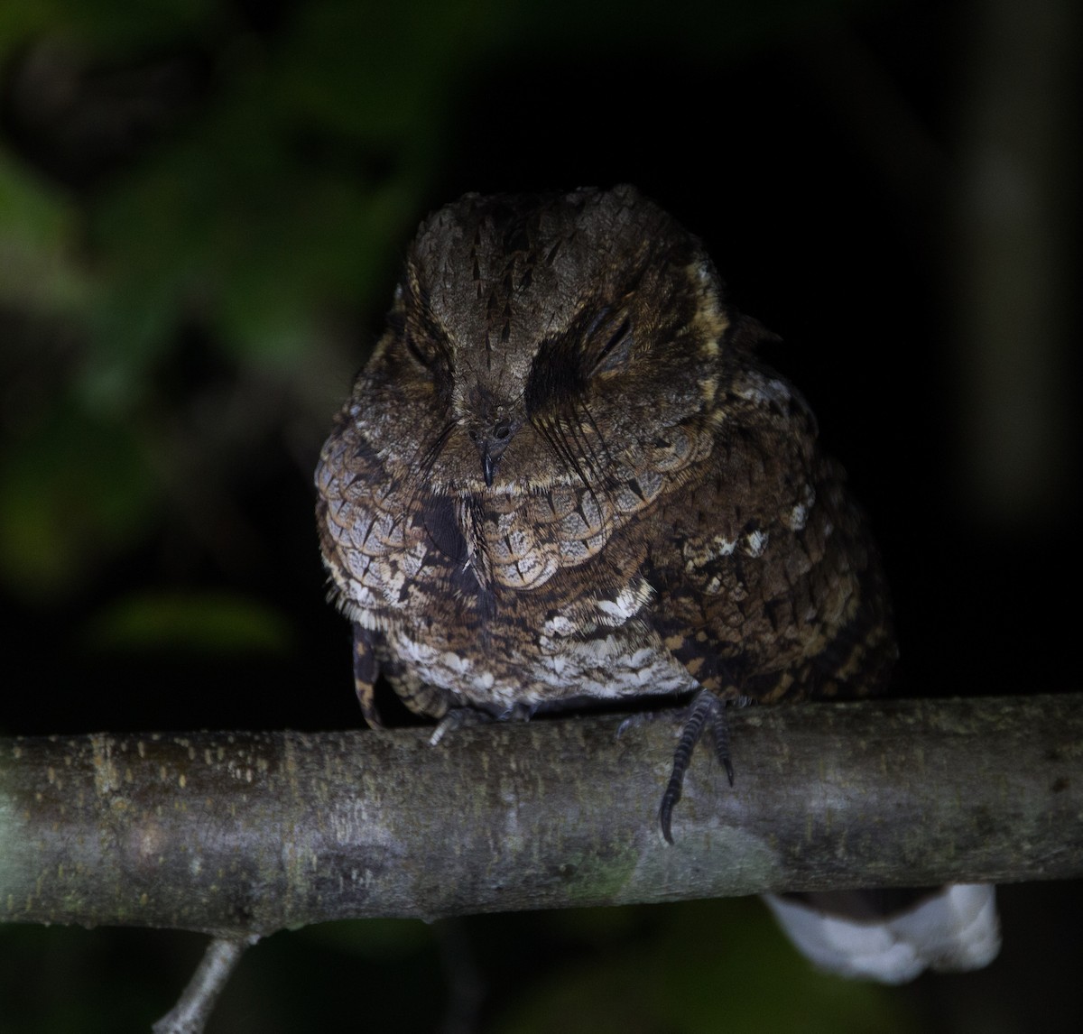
Give your best guess for how wide the bird at pixel x=591, y=493 is. -> Close to 8.6 centimeters.
What depth would a depth sensor at the camera report for the bird at pixel x=591, y=493? -> About 27.9 centimeters from the camera.
